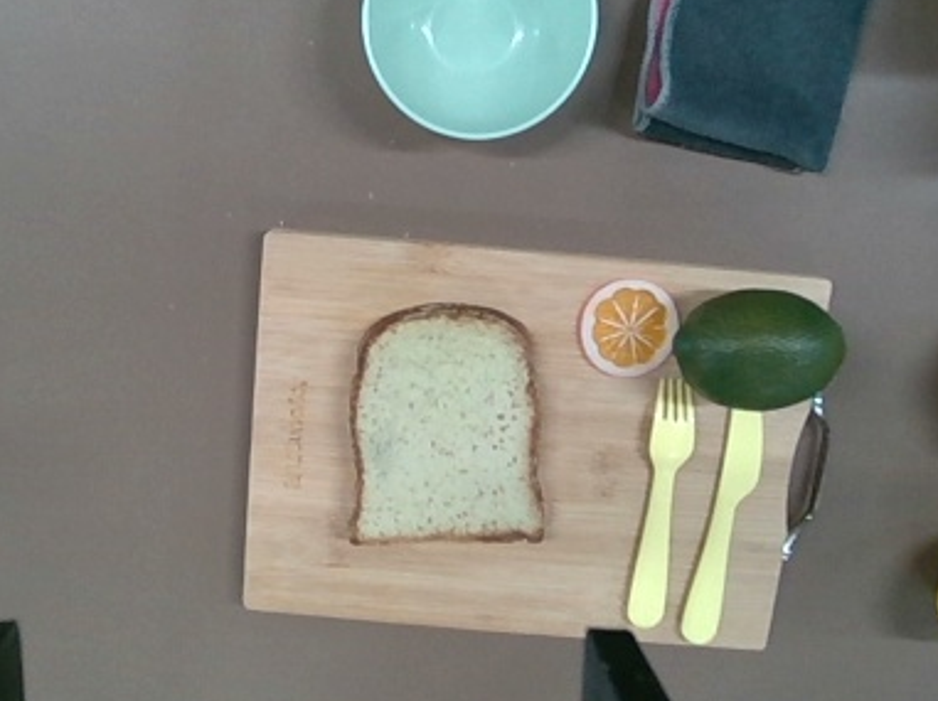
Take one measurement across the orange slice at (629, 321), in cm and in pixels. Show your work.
Real span ~ 5.5 cm
Edges: (629, 281), (629, 375)
Span in pixels = 375 - 281 = 94 px
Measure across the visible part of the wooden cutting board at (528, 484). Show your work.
Real span ~ 23.7 cm
Edges: (516, 630), (547, 255)
Span in pixels = sqrt((547 - 516)**2 + (630 - 255)**2) = 376 px
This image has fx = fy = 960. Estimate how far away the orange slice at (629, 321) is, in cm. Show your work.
Depth = focal length * real span / span in pixels = 960 * 5.5 / 94 = 56.2 cm
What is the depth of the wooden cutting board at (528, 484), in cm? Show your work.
Depth = focal length * real span / span in pixels = 960 * 23.7 / 376 = 60.5 cm
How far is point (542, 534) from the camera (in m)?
0.581
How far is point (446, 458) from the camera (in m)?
0.569
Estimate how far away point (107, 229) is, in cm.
56.5
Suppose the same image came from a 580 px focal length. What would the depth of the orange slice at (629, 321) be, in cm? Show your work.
Depth = focal length * real span / span in pixels = 580 * 5.5 / 94 = 33.9 cm
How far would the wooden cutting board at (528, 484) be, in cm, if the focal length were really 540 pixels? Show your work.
Depth = focal length * real span / span in pixels = 540 * 23.7 / 376 = 34.0 cm
